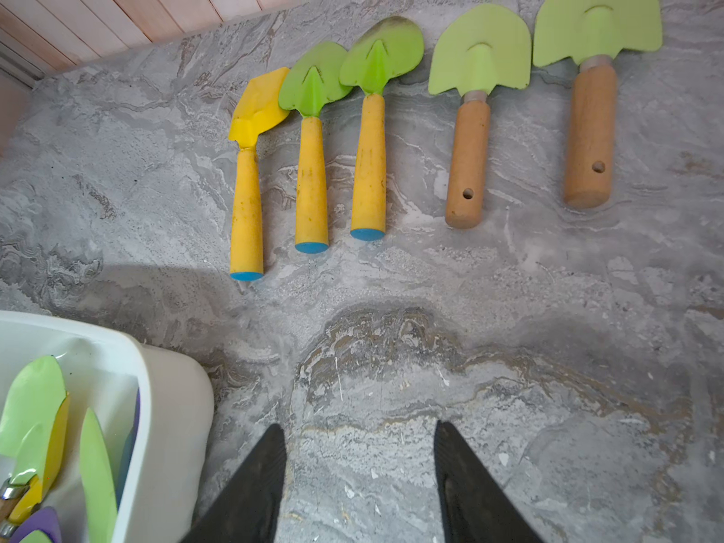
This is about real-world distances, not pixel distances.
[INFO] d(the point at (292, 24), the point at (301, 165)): 19.4 centimetres
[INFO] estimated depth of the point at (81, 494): 25.4 centimetres
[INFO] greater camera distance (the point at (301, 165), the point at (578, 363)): the point at (301, 165)
